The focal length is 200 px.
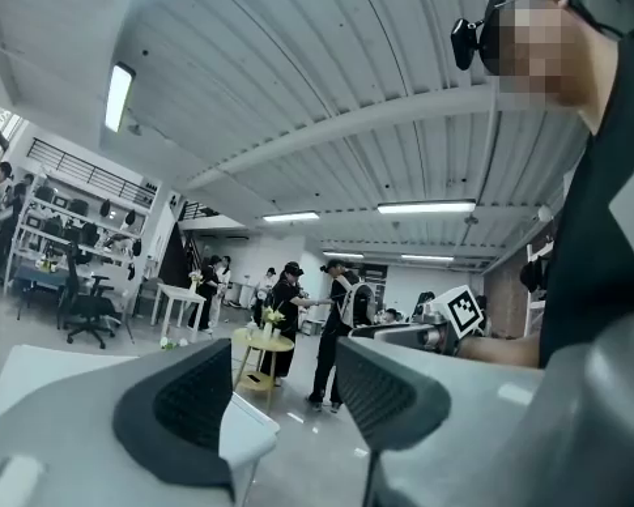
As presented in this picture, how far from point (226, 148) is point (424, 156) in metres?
2.48

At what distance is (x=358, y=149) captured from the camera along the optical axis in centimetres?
210.0

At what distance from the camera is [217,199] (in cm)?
392.8

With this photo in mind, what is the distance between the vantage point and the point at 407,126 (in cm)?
163.3

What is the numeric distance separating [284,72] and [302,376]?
3541 mm

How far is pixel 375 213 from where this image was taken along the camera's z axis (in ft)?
11.42

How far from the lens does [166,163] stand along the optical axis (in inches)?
108.62

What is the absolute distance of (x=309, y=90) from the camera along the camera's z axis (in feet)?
4.63

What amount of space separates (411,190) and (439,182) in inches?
16.68

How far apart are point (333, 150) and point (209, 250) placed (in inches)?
175.59

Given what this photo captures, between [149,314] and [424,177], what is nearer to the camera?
[424,177]

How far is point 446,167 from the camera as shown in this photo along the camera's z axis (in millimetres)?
2045

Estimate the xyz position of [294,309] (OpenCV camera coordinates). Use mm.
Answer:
(-246, 645, 2239)

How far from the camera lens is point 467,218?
2.39 meters

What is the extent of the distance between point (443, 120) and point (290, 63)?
1.41 metres

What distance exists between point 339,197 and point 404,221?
1355mm

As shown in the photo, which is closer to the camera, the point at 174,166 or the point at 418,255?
the point at 174,166

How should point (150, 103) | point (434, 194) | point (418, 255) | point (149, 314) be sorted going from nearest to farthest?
point (150, 103) < point (434, 194) < point (149, 314) < point (418, 255)

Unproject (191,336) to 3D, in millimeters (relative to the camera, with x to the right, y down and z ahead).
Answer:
(-2025, 1422, 2747)

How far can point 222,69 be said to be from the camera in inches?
46.15

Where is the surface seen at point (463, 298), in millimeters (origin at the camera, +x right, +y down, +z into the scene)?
(248, 77, 301)

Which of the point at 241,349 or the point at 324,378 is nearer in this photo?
the point at 324,378

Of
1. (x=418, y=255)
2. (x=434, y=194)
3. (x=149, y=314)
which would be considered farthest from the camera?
(x=418, y=255)
